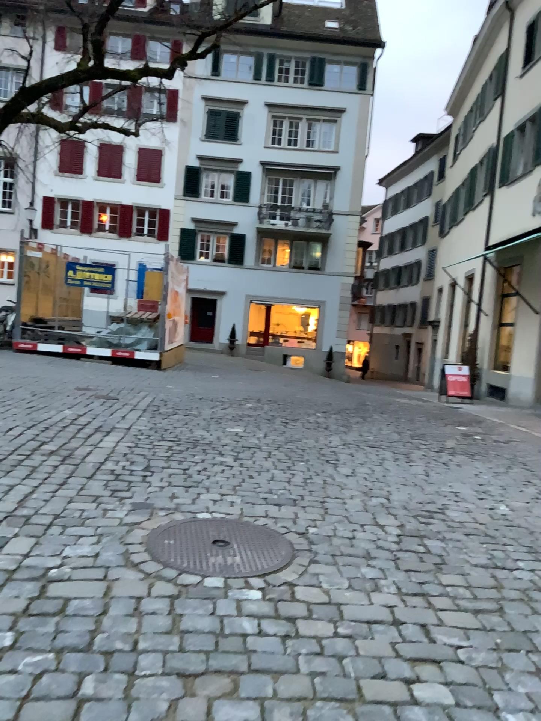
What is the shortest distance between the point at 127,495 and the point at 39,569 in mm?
1097

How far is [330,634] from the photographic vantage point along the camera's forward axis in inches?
92.4

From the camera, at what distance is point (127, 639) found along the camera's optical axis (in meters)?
2.19

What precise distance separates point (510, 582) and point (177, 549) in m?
1.68

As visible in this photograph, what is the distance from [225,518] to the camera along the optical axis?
3.53 metres

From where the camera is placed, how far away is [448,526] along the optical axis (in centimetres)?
377

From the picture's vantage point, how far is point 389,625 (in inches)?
96.8

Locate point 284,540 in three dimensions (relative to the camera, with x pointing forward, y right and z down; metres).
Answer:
(3.24, 0.08, 1.02)

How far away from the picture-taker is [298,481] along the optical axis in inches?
178

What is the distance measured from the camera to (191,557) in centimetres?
291

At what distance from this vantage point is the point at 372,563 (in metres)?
3.07

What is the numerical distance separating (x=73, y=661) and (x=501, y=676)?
1.54m

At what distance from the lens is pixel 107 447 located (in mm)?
4891

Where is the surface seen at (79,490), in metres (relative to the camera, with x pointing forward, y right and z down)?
(3.82, -1.22, 0.88)

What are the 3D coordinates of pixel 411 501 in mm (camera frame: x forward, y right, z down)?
(4242, 1009, 1058)
